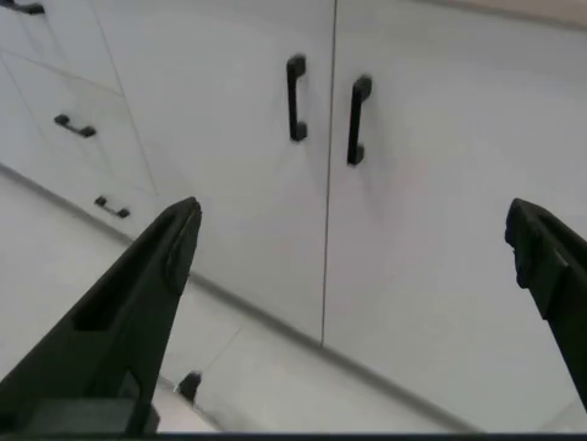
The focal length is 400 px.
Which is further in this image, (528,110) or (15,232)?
(15,232)

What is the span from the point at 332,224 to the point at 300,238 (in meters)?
0.096

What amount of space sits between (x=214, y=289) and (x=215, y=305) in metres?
0.041

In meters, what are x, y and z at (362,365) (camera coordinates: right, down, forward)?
(0.147, 0.311, 0.839)

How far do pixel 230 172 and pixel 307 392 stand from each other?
470 mm

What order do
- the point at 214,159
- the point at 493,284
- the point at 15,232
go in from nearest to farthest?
1. the point at 493,284
2. the point at 214,159
3. the point at 15,232

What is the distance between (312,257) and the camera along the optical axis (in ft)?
2.291

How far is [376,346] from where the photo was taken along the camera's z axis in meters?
0.751

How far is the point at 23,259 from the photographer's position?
1.116 metres

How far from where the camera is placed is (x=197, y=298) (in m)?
0.990

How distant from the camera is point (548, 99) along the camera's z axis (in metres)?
0.310

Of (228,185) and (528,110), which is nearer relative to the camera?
(528,110)

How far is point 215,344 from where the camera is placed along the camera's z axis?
0.914 metres

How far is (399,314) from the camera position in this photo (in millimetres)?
650

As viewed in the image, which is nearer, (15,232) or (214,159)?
(214,159)

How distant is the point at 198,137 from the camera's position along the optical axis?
674 millimetres

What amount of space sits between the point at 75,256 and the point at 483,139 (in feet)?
3.478

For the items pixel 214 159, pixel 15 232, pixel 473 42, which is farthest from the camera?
pixel 15 232

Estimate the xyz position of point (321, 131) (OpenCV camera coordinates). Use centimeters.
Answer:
(3.5, -11.0, 49.7)

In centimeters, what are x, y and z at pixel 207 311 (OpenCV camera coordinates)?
(-20.3, 21.7, 96.4)

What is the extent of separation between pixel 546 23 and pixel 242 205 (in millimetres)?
539

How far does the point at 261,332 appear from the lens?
90.9cm

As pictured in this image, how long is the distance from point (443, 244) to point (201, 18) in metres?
0.412
